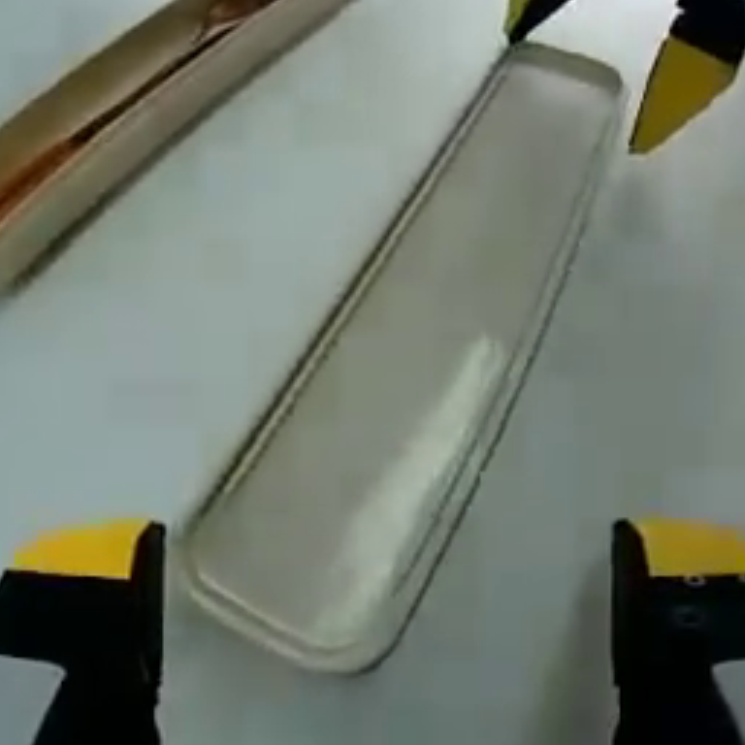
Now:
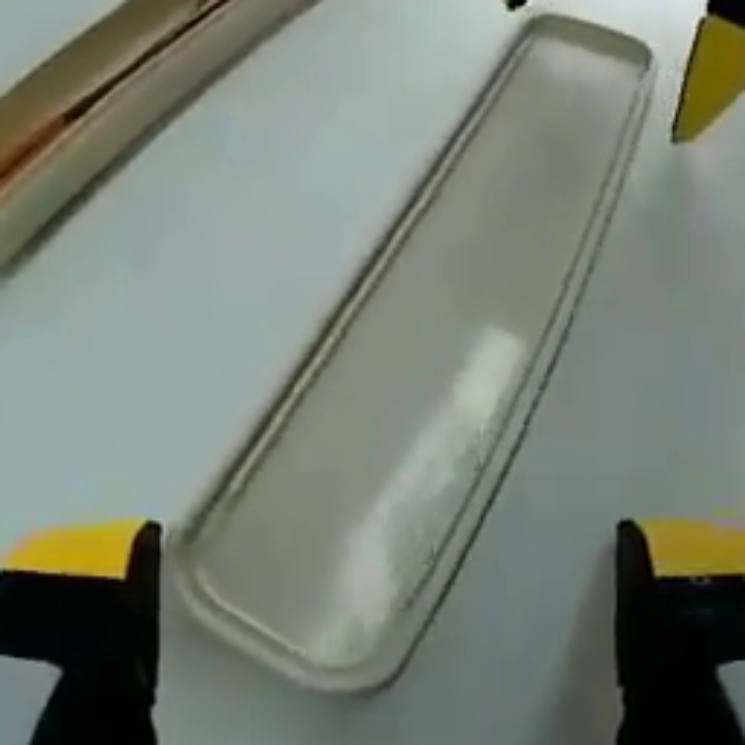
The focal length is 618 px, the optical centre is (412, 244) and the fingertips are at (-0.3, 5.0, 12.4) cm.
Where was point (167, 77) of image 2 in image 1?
[171, 104]
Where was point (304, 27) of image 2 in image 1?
[300, 57]
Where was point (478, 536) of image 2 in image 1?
[459, 528]
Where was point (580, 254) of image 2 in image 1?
[555, 268]
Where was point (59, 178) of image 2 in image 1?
[66, 200]
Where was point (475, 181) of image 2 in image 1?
[457, 200]
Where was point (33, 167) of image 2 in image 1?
[41, 189]
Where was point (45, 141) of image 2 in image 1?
[52, 163]
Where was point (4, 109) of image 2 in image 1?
[12, 131]
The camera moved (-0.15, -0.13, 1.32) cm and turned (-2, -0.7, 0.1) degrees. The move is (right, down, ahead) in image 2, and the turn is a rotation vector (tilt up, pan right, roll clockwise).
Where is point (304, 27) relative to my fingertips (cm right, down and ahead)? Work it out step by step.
Match in image 1: (300, 57)
Lens distortion: small
Without the rotation = (300, 57) rotated by (2, 0.7, -0.1) degrees = (306, 34)
Parallax in y = 34 - 27 = 7 px, too small to triangulate
Depth by eye ≈ 24.5 cm
Right of the camera ≈ -4.6 cm
Down from the camera ≈ -9.1 cm
From the fingertips = (right, down, depth) - fingertips = (-4.6, -9.1, 24.5) - (-0.3, 5.0, 12.4) = (-4.3, -14.1, 12.1) cm
Between the fingers? no
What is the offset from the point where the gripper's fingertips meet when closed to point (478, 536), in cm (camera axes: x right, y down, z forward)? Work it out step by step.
Match in image 1: (459, 528)
Lens distortion: significant, but it mostly cancels in the depth
Without the rotation = (459, 528) rotated by (2, 0.7, -0.1) degrees = (466, 502)
Parallax in y = 502 - 536 = -34 px
Pixels from centre = 502 - 244 = 258 px
Depth = (focal length × move down - pixels from centre × move ahead) / parallax = (618 × (-0.13) - 258 × 1.32) / (-34) = (-80.34 - 340.56) / (-34) = -420.9 / (-34) = 12.4 cm
Right of the camera ≈ 1.4 cm
Down from the camera ≈ 6.4 cm
From the fingertips = (right, down, depth) - fingertips = (1.4, 6.4, 12.4) - (-0.3, 5.0, 12.4) = (1.7, 1.4, 0.0) cm
Between the fingers? maybe
